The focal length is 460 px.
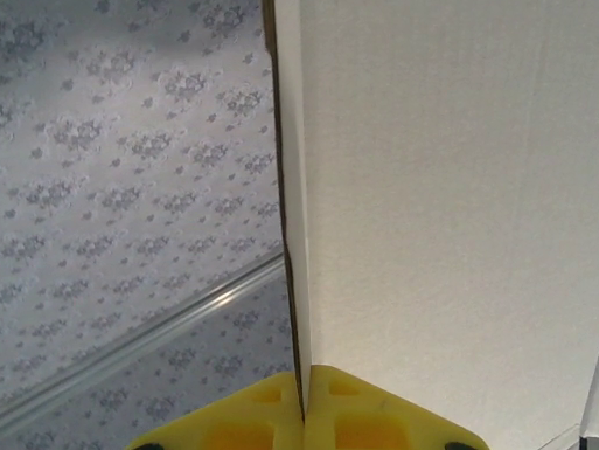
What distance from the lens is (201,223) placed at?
710 mm

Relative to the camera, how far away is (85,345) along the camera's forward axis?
0.77 m

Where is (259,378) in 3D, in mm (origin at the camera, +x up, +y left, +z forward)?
(-260, 68, 776)

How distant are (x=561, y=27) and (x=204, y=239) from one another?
26.61 inches

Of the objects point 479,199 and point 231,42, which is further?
point 231,42

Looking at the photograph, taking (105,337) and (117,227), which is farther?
(105,337)

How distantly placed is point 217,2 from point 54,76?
18.1cm

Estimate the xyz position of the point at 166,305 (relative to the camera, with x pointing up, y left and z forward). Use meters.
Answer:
(-0.144, 0.238, 0.816)

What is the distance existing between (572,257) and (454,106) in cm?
6.8

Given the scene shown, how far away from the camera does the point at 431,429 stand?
0.226 ft

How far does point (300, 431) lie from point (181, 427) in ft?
0.06

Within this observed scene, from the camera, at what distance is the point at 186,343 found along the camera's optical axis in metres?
0.82

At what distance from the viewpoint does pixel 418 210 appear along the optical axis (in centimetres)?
10.7

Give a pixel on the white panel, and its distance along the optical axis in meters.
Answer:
(473, 174), 0.110 meters

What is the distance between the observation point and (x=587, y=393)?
0.17m

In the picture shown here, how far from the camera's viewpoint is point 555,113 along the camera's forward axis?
11.2 centimetres

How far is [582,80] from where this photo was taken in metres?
0.11

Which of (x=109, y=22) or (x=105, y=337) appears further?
(x=105, y=337)
